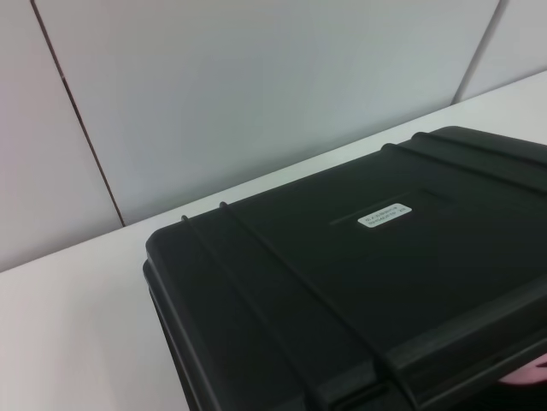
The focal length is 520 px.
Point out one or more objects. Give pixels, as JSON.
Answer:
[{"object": "small white label", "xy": [384, 215]}, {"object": "lid", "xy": [359, 274]}]

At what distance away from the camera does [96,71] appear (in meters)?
0.278

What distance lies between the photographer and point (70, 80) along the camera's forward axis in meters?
0.275

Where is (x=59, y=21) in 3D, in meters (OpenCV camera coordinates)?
(-0.100, -0.089, 0.248)

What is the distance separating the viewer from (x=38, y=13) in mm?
243

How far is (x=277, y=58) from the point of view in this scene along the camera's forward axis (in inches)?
13.33

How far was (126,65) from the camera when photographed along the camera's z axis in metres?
0.285

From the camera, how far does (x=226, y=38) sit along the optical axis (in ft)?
1.002

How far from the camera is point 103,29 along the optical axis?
0.263 meters

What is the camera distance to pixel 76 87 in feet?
0.919
